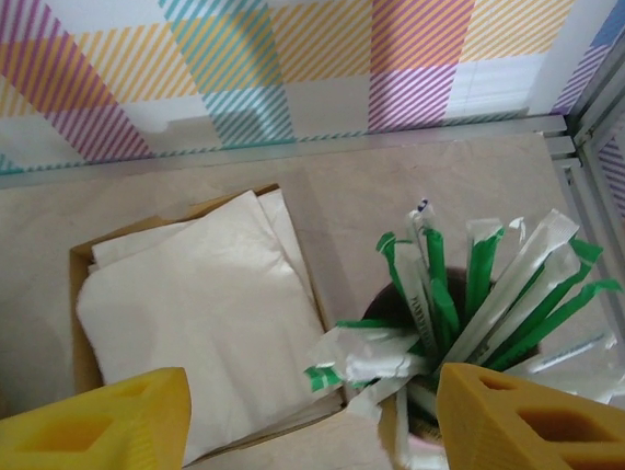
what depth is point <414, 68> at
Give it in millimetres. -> The depth is 428 mm.
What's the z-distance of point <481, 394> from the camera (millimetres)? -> It's roughly 75 mm from the lens.
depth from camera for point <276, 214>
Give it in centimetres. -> It's roughly 40.4 cm from the lens.
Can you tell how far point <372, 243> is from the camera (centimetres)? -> Point <372, 243> sits about 44.4 cm away.
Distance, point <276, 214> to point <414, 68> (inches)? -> Roughly 7.9 in in a straight line.
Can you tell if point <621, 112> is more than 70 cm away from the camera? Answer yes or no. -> No
